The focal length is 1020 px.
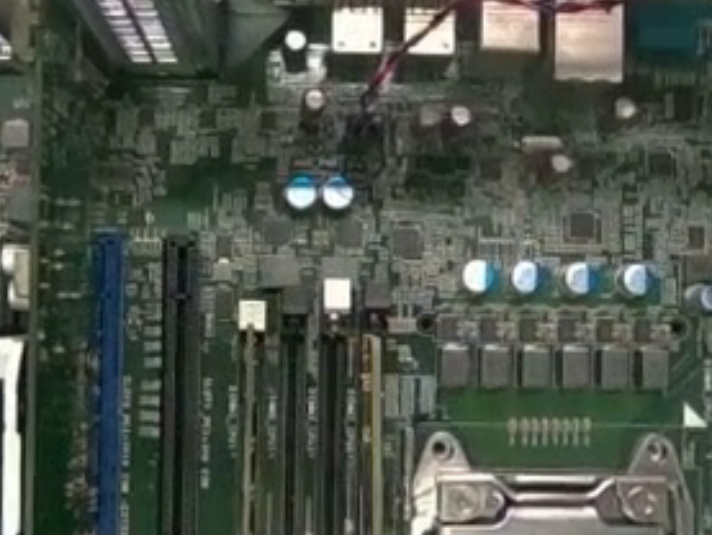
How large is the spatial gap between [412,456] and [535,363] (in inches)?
1.56

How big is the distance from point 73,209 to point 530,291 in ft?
0.39

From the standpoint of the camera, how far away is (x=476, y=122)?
10.63 inches

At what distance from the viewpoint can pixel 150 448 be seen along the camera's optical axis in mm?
260

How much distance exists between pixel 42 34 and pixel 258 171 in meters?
0.08

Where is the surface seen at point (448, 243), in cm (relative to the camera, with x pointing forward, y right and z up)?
(26.8, 2.4, 0.6)

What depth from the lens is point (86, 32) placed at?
0.717 ft

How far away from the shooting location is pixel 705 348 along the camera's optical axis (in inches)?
10.69

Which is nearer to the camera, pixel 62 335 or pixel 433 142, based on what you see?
pixel 62 335

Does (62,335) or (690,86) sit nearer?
(62,335)

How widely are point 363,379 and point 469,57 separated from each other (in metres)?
0.09

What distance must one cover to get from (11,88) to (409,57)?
0.10 metres

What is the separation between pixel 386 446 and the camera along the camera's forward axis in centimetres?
26.4

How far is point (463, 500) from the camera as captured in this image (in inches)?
10.26

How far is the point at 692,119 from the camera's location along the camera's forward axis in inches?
10.82

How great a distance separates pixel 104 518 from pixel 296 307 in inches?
2.84

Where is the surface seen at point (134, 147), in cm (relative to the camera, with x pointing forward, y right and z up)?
(26.4, -5.8, 3.1)

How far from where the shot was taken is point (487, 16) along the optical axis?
24.3cm

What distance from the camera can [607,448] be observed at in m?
0.27

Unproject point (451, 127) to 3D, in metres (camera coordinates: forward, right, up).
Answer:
(0.263, 0.024, 0.036)
